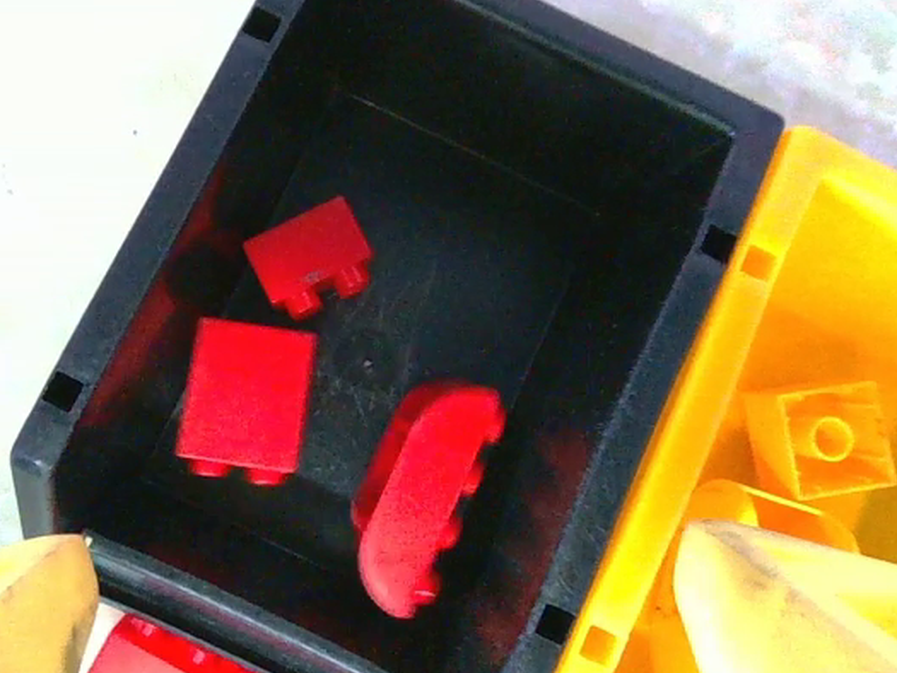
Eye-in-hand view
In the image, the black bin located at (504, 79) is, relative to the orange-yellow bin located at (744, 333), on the left.
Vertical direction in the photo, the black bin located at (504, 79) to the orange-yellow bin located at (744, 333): down.
